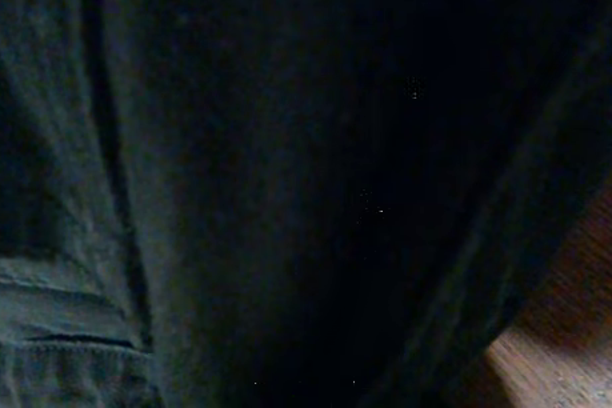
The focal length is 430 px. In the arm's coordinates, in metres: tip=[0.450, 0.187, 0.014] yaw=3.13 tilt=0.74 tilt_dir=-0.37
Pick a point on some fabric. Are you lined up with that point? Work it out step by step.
Fabric: pixel (260, 139)
Spot straight below the gripper: (345, 306)
Offset right in the picture ≈ -0.015 m
Offset up in the picture ≈ 0.040 m
Picture right, in the arm's axes = (cos(yaw), sin(yaw)) = (cos(3.13), sin(3.13)) = (-1.000, 0.012)
Picture up, in the arm's axes = (-sin(yaw), cos(yaw)) = (-0.012, -1.000)
Move = offset right × picture right + offset up × picture up = -0.015 × (-1.000, 0.012) + 0.040 × (-0.012, -1.000) = (0.015, -0.040) m
New position = tip + move = (0.450, 0.187) + (0.015, -0.040) = (0.465, 0.147) m
Length of the move = √(0.015² + (-0.040)²) = 0.043 m
Lined up (within 0.02 m)? 0.043 ≥ 0.02, so no
